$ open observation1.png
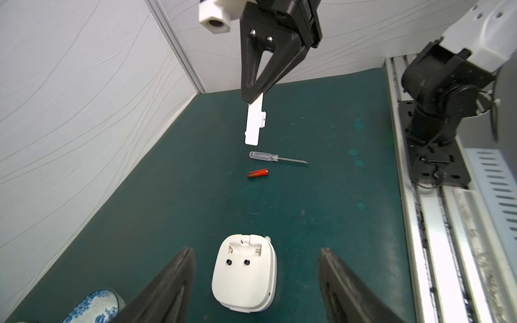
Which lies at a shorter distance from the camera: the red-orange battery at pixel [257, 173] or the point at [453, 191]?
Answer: point at [453, 191]
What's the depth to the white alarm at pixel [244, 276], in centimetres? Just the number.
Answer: 25.5
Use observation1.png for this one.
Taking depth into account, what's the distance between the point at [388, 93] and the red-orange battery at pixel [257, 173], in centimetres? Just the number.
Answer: 37.1
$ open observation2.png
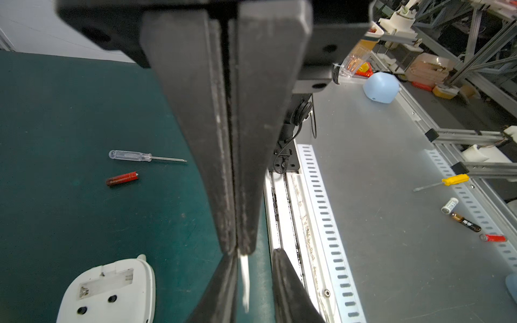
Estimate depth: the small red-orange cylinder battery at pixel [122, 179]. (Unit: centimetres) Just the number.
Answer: 32.3
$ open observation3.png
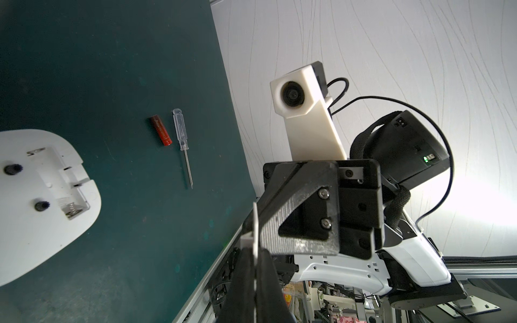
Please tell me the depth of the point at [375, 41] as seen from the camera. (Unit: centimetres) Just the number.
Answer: 51.8
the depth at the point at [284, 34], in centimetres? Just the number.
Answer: 58.8
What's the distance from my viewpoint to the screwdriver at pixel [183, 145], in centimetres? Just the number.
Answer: 33.8
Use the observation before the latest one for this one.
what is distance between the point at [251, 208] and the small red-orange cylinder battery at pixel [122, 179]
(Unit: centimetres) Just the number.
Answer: 34.4
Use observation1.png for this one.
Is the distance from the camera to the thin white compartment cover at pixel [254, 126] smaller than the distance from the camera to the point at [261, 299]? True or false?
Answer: true
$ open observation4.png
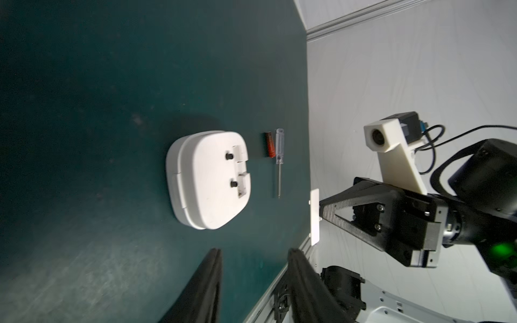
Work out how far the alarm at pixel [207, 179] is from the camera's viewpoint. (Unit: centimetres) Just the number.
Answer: 16.4
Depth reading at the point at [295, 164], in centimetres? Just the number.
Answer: 51.1
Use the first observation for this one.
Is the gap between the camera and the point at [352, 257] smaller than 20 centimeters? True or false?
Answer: false
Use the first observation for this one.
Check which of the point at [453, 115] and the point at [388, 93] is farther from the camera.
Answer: point at [388, 93]
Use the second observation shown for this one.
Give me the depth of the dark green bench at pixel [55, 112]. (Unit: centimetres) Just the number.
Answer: 39.2
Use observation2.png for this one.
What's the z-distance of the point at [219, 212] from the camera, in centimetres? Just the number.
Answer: 7.7
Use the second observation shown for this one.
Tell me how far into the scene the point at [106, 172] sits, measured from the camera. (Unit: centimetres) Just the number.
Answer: 33.5
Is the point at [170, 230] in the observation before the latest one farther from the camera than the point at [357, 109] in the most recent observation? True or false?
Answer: false
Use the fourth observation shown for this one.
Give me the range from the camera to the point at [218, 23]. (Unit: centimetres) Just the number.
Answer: 23.6
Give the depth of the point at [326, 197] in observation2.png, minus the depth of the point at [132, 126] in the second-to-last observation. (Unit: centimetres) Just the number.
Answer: 12.2
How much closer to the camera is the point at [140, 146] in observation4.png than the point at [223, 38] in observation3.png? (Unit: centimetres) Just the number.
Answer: 48.2
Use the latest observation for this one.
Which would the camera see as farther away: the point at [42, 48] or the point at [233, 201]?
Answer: point at [233, 201]
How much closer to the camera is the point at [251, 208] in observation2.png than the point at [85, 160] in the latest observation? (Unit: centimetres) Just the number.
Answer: 4.2
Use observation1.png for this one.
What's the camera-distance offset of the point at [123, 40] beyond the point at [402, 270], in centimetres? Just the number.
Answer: 32.9
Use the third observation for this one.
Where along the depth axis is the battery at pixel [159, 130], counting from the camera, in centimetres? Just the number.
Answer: 28.9
